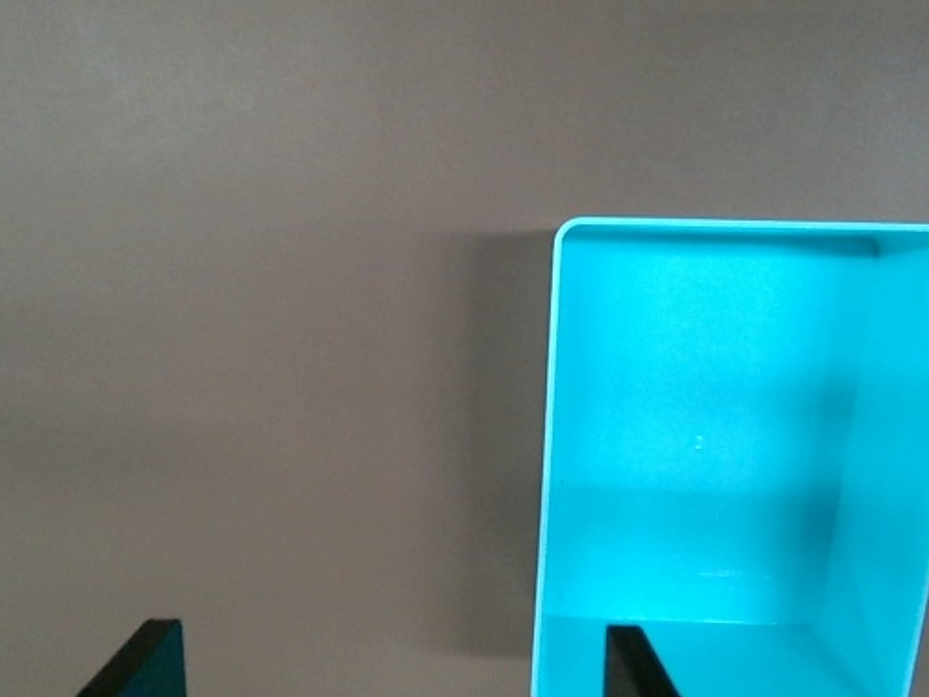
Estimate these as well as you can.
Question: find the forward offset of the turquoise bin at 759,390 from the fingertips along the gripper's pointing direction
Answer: 34.7cm or so.

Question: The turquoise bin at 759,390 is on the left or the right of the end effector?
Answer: Hmm, right.

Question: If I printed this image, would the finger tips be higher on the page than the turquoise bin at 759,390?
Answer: No.

